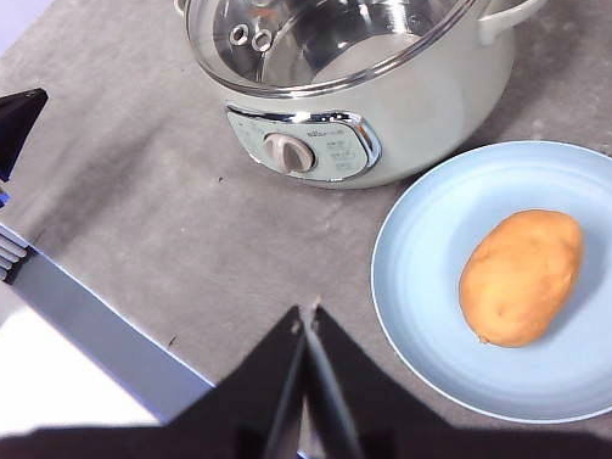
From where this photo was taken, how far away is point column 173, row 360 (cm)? 46.4 cm
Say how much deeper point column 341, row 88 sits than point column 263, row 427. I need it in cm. 26.4 cm
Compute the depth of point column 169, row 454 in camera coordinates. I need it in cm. 5.5 cm
